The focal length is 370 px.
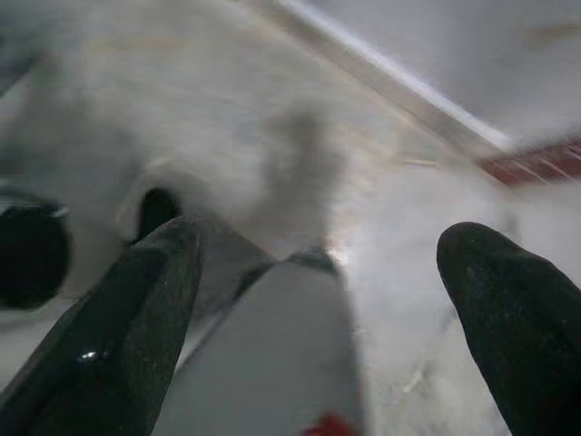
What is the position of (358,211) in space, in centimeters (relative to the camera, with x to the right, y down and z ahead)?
(11.1, -0.7, 60.5)

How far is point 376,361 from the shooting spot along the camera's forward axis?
2.047 ft

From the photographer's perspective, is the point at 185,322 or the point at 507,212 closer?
the point at 185,322

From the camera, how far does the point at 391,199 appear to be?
0.600 meters

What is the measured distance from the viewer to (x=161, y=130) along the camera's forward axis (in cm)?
60.8

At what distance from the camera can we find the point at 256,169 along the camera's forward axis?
60.6cm

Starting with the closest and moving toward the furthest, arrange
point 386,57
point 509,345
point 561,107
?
point 509,345 → point 561,107 → point 386,57

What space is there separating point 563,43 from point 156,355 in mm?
404

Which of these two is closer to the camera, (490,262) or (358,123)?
(490,262)

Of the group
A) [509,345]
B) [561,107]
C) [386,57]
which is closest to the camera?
[509,345]

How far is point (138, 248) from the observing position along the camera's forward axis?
7.8cm

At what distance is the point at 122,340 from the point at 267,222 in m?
0.554

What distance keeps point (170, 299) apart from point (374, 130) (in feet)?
1.852

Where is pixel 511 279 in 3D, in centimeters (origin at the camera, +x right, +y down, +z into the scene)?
(4.3, 1.2, 7.1)

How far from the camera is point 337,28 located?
530mm

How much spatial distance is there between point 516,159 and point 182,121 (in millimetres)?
529

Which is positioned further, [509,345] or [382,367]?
[382,367]

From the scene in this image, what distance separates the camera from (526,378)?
6.7cm

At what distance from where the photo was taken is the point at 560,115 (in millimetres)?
414

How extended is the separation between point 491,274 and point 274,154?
1.782ft

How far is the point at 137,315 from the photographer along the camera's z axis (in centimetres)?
6.1

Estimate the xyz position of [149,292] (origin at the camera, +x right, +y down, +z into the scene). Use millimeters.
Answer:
(-25, 14, 65)

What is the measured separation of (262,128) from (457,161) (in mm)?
317
